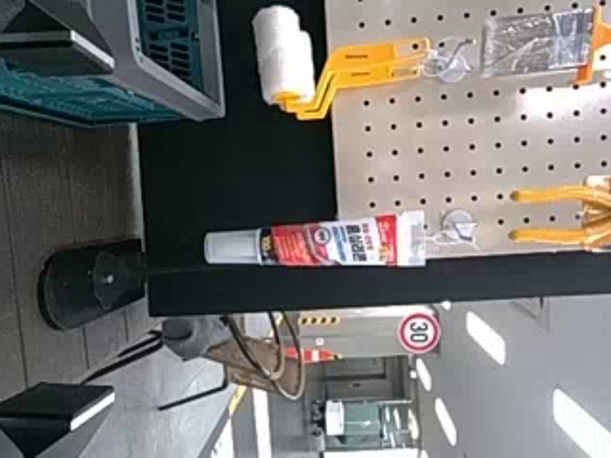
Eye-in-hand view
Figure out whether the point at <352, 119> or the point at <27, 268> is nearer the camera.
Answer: point at <27, 268>
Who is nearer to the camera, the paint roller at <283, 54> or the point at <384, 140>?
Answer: paint roller at <283, 54>
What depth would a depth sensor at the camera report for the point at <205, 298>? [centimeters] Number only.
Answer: 55.9
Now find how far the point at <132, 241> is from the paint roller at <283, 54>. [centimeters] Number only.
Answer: 32.7
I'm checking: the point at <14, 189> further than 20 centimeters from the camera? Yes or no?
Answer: Yes
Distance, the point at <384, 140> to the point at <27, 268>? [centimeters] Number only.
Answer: 39.0
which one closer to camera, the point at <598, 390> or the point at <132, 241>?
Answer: point at <132, 241>
